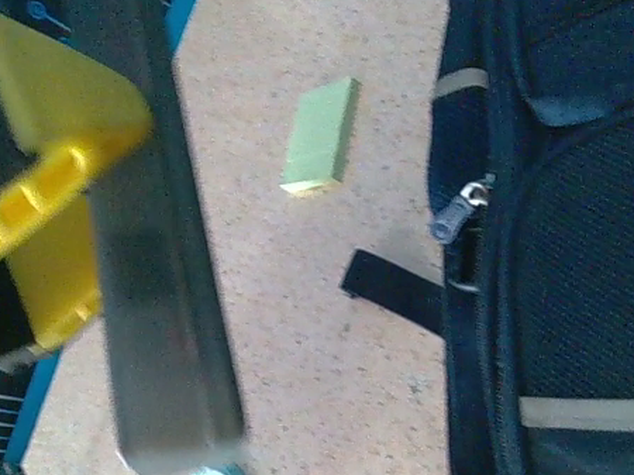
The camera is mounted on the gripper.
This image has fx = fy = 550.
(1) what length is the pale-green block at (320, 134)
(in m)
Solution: 0.084 meters
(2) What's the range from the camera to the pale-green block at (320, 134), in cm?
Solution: 39.5 centimeters
